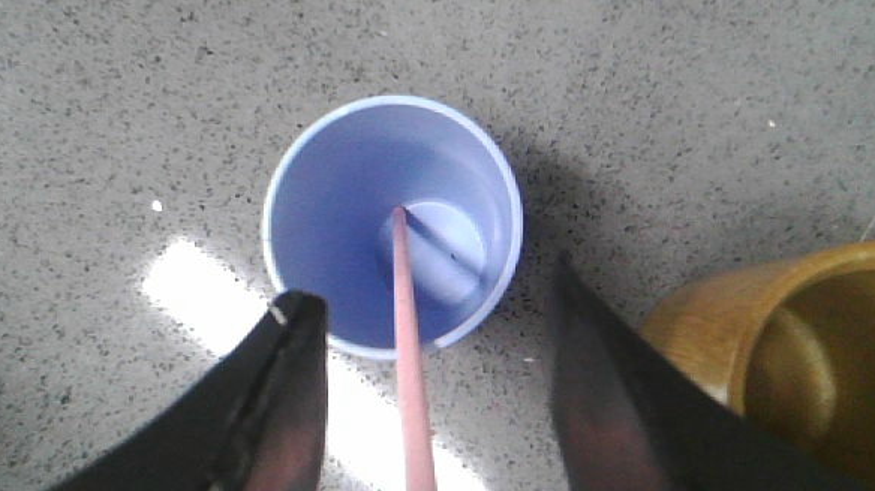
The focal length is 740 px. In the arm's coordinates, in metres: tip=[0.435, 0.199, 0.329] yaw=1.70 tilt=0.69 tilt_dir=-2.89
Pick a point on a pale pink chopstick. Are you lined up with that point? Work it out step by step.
Pale pink chopstick: pixel (414, 409)
Going straight down, the gripper lands at: (486, 368)
Offset right in the picture ≈ -0.011 m
Offset up in the picture ≈ -0.012 m
Picture right, in the arm's axes = (cos(yaw), sin(yaw)) = (cos(1.70), sin(1.70)) = (-0.129, 0.992)
Picture up, in the arm's axes = (-sin(yaw), cos(yaw)) = (-0.992, -0.129)
Move = offset right × picture right + offset up × picture up = -0.011 × (-0.129, 0.992) + (-0.012) × (-0.992, -0.129) = (0.013, -0.009) m
New position = tip + move = (0.435, 0.199) + (0.013, -0.009) = (0.448, 0.190) m
Length of the move = √(0.013² + (-0.009)²) = 0.016 m
Lined up (within 0.02 m)? 0.016 < 0.02, so yes
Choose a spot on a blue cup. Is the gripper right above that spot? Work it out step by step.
Blue cup: pixel (387, 151)
Going straight down, the gripper lands at: (486, 368)
Offset right in the picture ≈ -0.029 m
Offset up in the picture ≈ 0.072 m
Picture right, in the arm's axes = (cos(yaw), sin(yaw)) = (cos(1.70), sin(1.70)) = (-0.129, 0.992)
Picture up, in the arm's axes = (-sin(yaw), cos(yaw)) = (-0.992, -0.129)
Move = offset right × picture right + offset up × picture up = -0.029 × (-0.129, 0.992) + 0.072 × (-0.992, -0.129) = (-0.068, -0.038) m
New position = tip + move = (0.435, 0.199) + (-0.068, -0.038) = (0.367, 0.161) m
Length of the move = √((-0.068)² + (-0.038)²) = 0.078 m
Lined up (within 0.02 m)? 0.078 ≥ 0.02, so no
